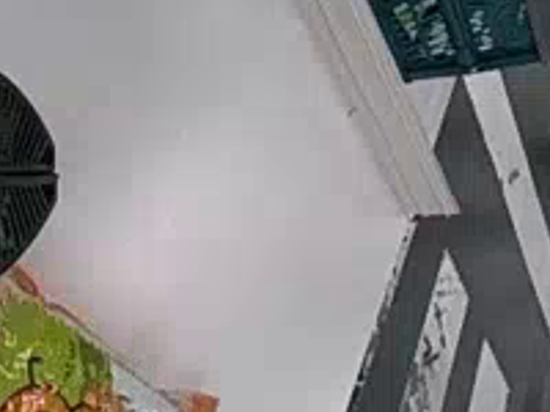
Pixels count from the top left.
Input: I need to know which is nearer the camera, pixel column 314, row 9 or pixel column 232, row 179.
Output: pixel column 232, row 179
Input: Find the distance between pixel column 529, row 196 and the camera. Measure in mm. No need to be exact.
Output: 4050 millimeters
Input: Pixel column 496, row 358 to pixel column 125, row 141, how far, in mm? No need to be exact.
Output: 3456 millimeters
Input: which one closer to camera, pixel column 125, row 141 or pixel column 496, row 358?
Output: pixel column 125, row 141
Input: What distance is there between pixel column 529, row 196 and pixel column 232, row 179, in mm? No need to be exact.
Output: 4066 millimeters
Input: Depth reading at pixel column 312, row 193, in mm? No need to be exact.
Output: 430 millimeters
